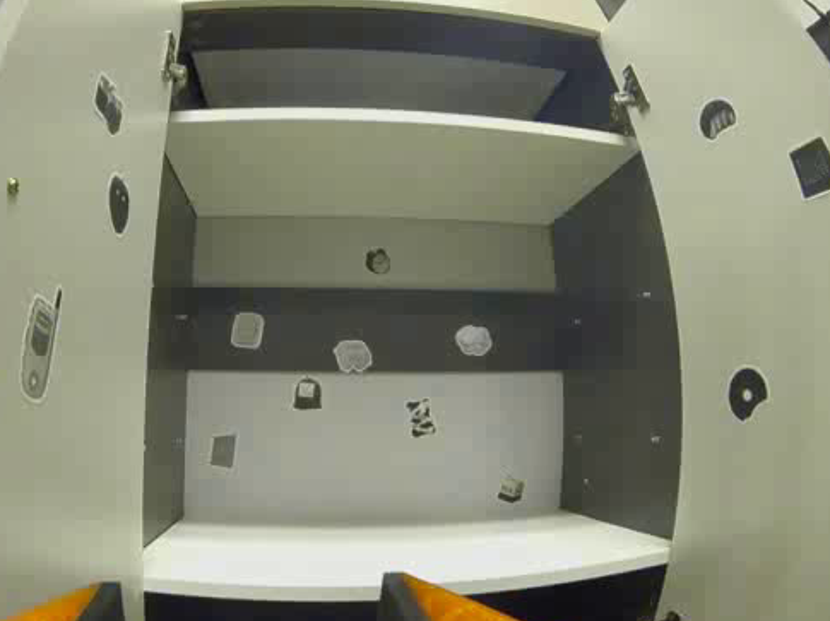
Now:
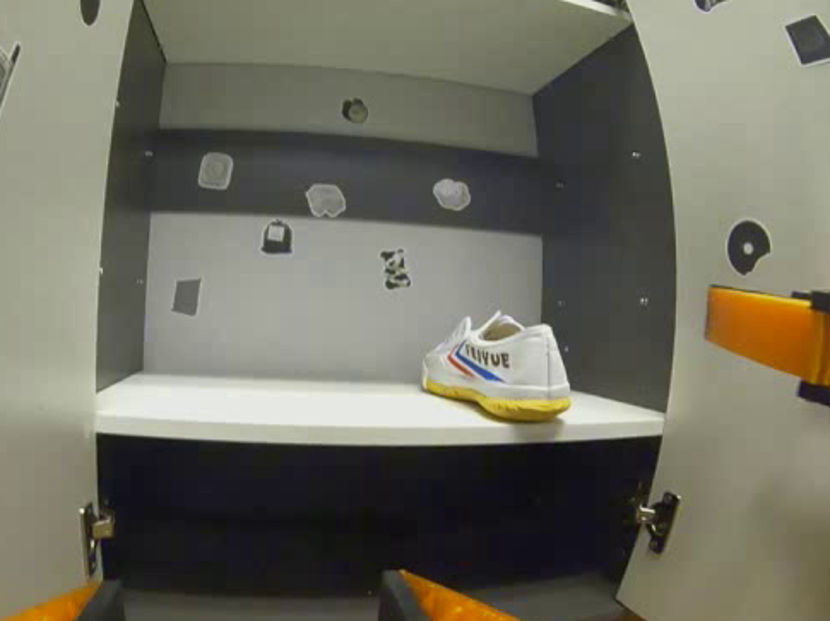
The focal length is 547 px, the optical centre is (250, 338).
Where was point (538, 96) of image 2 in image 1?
[554, 227]
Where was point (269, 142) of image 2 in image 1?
[297, 299]
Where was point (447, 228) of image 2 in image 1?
[469, 374]
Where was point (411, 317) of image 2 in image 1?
[437, 463]
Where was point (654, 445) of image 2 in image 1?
[660, 573]
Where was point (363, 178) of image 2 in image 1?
[388, 330]
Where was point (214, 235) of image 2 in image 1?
[248, 392]
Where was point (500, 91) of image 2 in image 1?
[517, 225]
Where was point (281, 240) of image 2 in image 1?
[311, 396]
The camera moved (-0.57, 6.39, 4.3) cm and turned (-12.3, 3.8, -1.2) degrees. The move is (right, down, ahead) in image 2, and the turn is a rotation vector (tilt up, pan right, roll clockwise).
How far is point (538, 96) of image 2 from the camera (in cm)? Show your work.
In image 1: (554, 227)
Lens distortion: too large to triangulate
Depth by eye: about 59.6 cm
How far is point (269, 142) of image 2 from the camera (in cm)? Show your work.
In image 1: (297, 299)
Lens distortion: too large to triangulate
Depth by eye: about 61.5 cm
